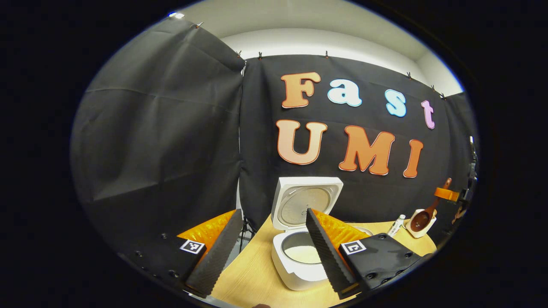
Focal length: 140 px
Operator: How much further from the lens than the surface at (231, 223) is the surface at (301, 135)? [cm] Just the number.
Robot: 73.2
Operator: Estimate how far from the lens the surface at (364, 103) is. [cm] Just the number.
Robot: 67.1
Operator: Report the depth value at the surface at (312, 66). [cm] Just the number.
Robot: 75.5
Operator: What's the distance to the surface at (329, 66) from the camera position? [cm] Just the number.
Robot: 71.4
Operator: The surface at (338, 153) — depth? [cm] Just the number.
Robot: 75.8
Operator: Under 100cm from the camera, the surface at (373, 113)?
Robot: yes
